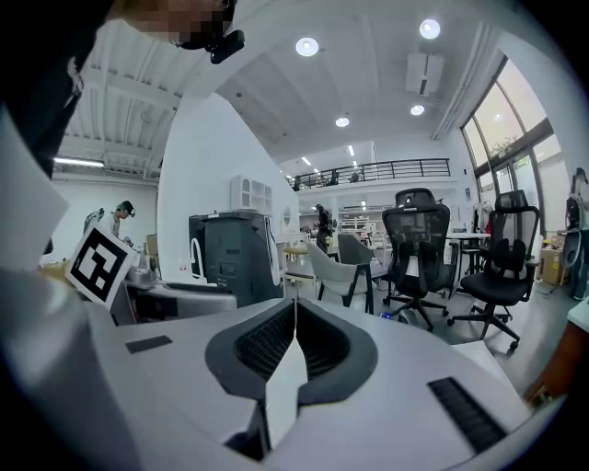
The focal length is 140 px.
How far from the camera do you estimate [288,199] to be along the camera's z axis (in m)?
4.467

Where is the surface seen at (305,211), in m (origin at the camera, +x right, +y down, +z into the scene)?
(0.446, -1.018, 6.914)

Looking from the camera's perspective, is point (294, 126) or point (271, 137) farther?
point (271, 137)

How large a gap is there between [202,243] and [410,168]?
6.503 m

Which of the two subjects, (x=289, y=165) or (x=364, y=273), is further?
(x=289, y=165)

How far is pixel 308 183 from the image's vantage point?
679.0cm

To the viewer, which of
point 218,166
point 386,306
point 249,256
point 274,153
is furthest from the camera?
point 274,153

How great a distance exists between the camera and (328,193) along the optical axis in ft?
19.769

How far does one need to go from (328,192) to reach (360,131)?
304.6 cm

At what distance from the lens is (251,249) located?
1135 millimetres

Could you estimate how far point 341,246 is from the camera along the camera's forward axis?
1.345 m

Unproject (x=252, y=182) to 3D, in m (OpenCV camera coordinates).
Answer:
(-0.890, -0.997, 2.687)

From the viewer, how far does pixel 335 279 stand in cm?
87.4

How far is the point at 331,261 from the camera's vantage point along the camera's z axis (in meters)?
0.873

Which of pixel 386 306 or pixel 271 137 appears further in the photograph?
pixel 271 137

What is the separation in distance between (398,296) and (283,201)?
368.4cm

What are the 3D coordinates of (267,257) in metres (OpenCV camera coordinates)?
(-0.282, 0.252, 1.330)

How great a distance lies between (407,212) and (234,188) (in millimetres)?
2620

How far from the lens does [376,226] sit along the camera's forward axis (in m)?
5.606

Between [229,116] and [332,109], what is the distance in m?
4.196

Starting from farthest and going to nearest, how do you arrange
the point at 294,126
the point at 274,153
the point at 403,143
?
the point at 274,153, the point at 294,126, the point at 403,143

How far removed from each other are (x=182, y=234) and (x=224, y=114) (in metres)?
2.820

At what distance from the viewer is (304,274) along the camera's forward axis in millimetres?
1327
